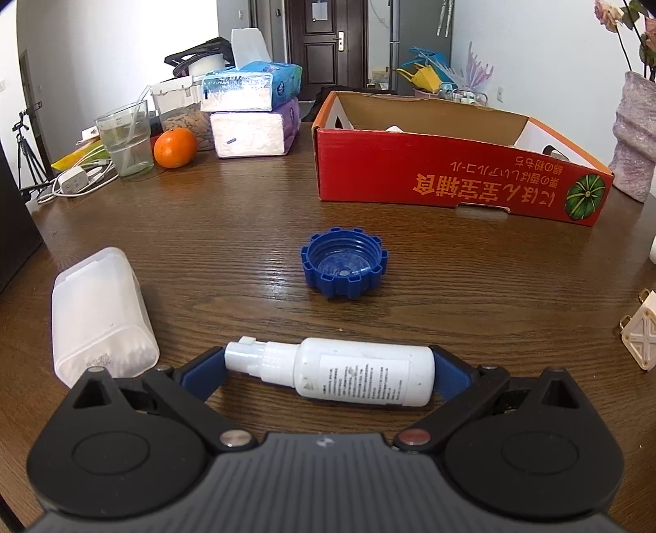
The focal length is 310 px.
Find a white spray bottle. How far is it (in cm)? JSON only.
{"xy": [349, 371], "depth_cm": 12.0}
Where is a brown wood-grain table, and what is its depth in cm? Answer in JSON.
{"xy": [230, 229], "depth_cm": 25.6}
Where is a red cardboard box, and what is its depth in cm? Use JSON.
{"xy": [451, 172], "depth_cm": 24.6}
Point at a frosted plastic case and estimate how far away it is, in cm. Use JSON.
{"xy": [98, 315], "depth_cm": 13.5}
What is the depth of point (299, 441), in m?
0.058
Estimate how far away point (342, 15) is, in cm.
318.2
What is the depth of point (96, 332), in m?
0.129
